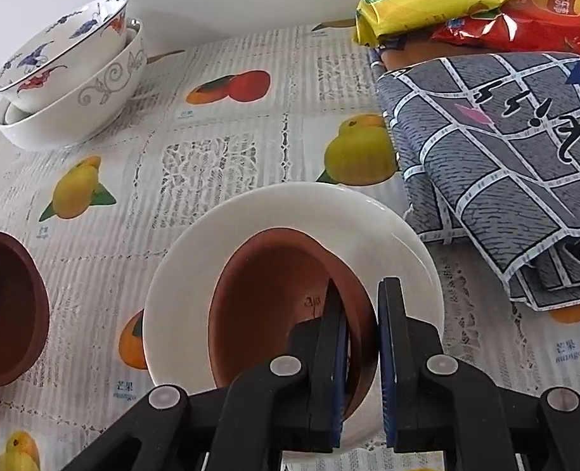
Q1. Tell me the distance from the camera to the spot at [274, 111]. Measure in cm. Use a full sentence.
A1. The range from the camera to the spot at [274, 111] is 31.4 cm.

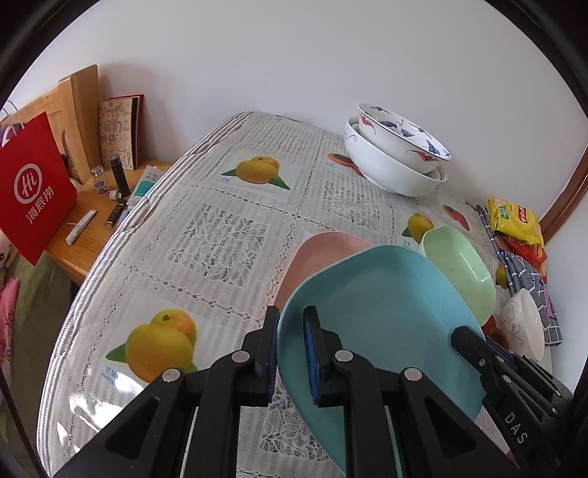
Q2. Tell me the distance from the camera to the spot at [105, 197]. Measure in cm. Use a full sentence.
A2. The range from the camera to the spot at [105, 197] is 40.6 cm.

